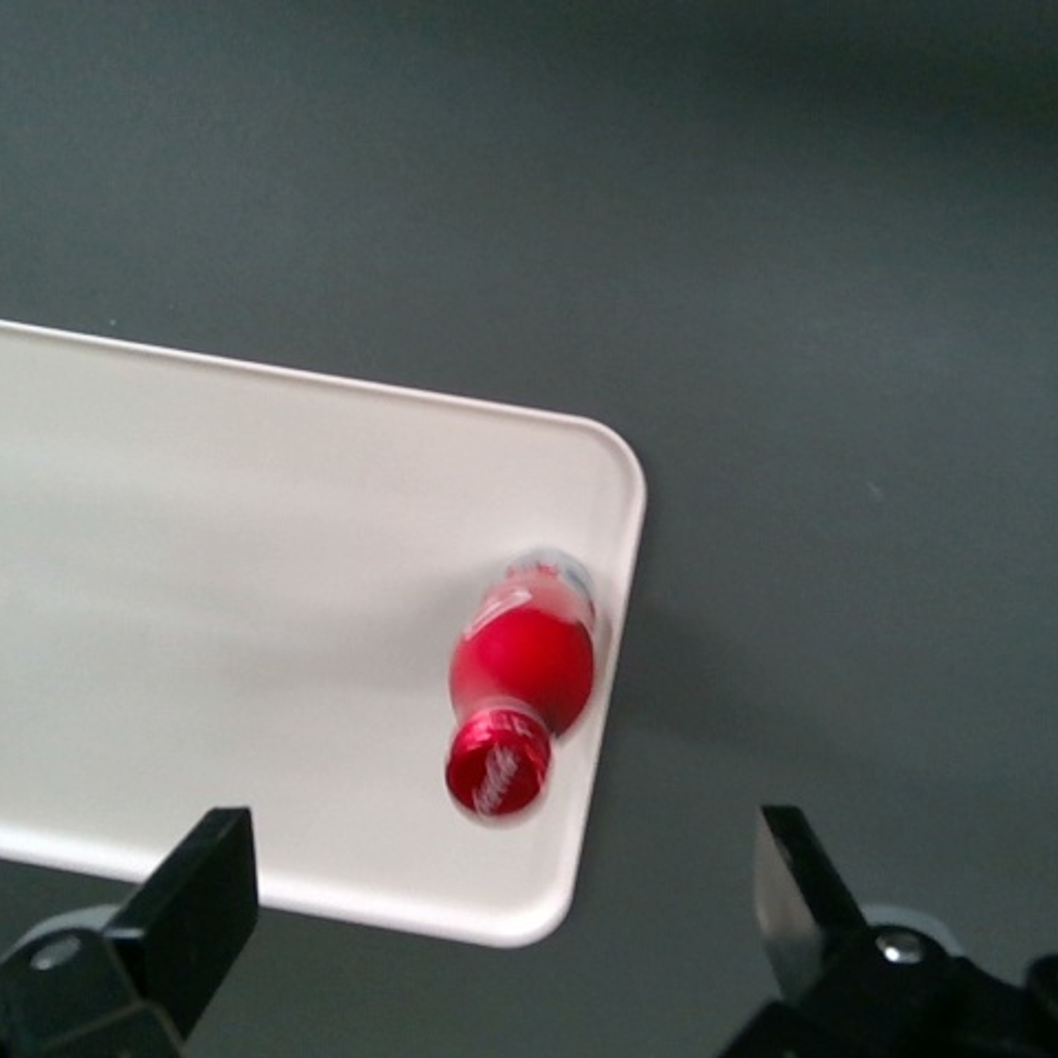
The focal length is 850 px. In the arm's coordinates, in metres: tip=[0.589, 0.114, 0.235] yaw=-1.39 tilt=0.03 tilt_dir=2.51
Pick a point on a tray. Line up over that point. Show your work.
Tray: pixel (155, 585)
Spot straight below the gripper: (532, 627)
Gap right in the picture ≈ -0.189 m
Gap up in the picture ≈ -0.008 m (measured parallel to the ground, though from here the point appears above the landing spot)
Picture right, in the arm's axes = (cos(yaw), sin(yaw)) = (cos(-1.39), sin(-1.39)) = (0.180, -0.984)
Picture up, in the arm's axes = (-sin(yaw), cos(yaw)) = (0.984, 0.180)
Move = gap right · picture right + gap up · picture up = -0.189 · (0.180, -0.984) + (-0.008) · (0.984, 0.180) = (-0.042, 0.185) m
New position = tip + move = (0.589, 0.114) + (-0.042, 0.185) = (0.547, 0.299) m
Length of the move = √((-0.042)² + 0.185²) = 0.190 m
Already lined up (within 0.02 m)? 0.190 ≥ 0.02, so no
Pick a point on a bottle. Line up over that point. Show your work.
Bottle: pixel (523, 660)
Spot straight below the gripper: (532, 627)
Gap right in the picture ≈ -0.002 m
Gap up in the picture ≈ -0.007 m
Picture right, in the arm's axes = (cos(yaw), sin(yaw)) = (cos(-1.39), sin(-1.39)) = (0.180, -0.984)
Picture up, in the arm's axes = (-sin(yaw), cos(yaw)) = (0.984, 0.180)
Move = gap right · picture right + gap up · picture up = -0.002 · (0.180, -0.984) + (-0.007) · (0.984, 0.180) = (-0.007, 0.001) m
New position = tip + move = (0.589, 0.114) + (-0.007, 0.001) = (0.582, 0.115) m
Length of the move = √((-0.007)² + 0.001²) = 0.007 m
Already lined up (within 0.02 m)? 0.007 < 0.02, so yes
